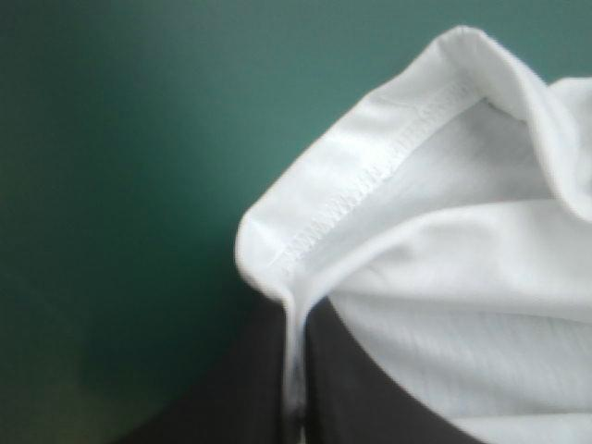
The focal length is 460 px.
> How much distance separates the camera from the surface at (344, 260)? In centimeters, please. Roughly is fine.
12 centimeters
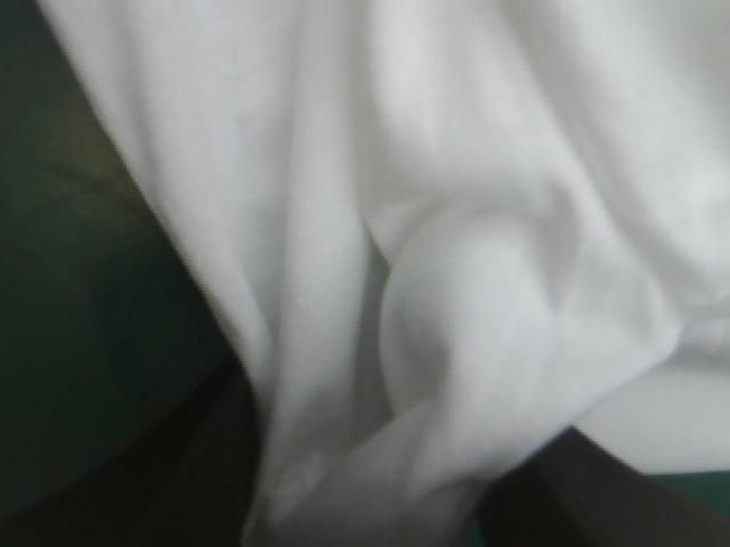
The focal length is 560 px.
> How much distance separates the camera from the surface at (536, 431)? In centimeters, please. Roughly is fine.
9 centimeters
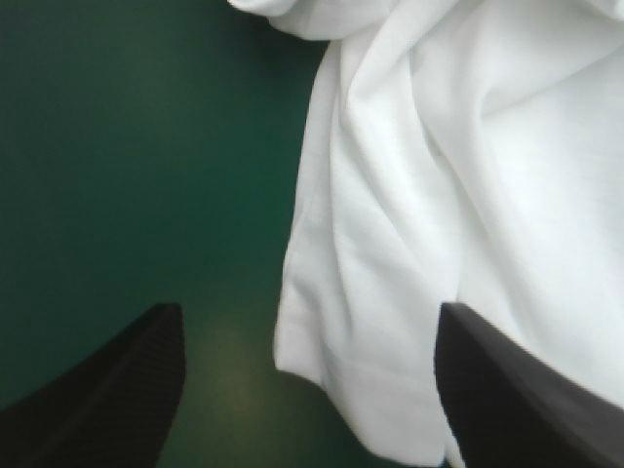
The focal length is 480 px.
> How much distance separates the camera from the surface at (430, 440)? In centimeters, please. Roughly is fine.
16 centimeters
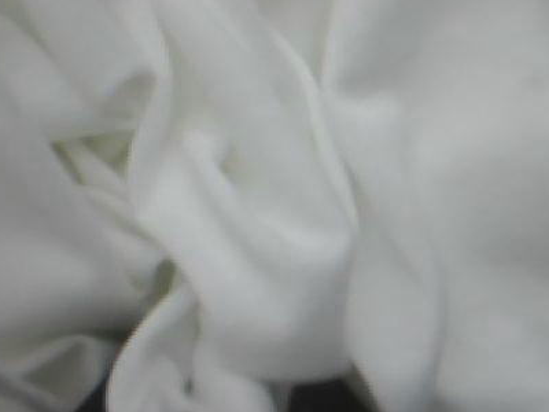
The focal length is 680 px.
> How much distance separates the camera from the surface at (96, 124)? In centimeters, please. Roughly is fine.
10 centimeters
